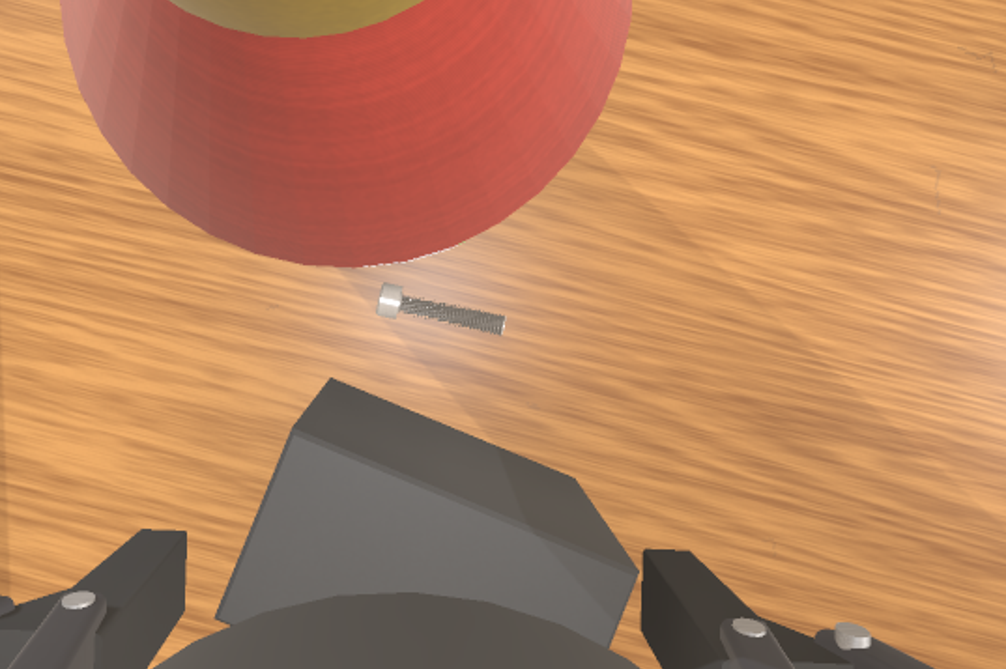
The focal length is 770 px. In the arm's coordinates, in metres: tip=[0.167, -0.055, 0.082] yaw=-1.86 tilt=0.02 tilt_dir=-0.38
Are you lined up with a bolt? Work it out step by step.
Bolt: at (459, 314)
Where the gripper would land: (414, 529)
Offset right in the picture ≈ 0.008 m
Offset up in the picture ≈ 0.050 m
Picture right, in the arm's axes = (cos(yaw), sin(yaw)) = (cos(-1.86), sin(-1.86)) = (-0.285, -0.958)
Picture up, in the arm's axes = (-sin(yaw), cos(yaw)) = (0.958, -0.285)
Move = offset right × picture right + offset up × picture up = 0.008 × (-0.285, -0.958) + 0.050 × (0.958, -0.285) = (0.046, -0.022) m
Goal = tip + move = (0.167, -0.055) + (0.046, -0.022) = (0.213, -0.077) m
Distance to move = √(0.046² + (-0.022)²) = 0.051 m
Lined up (within 0.02 m)? 0.051 ≥ 0.02, so no
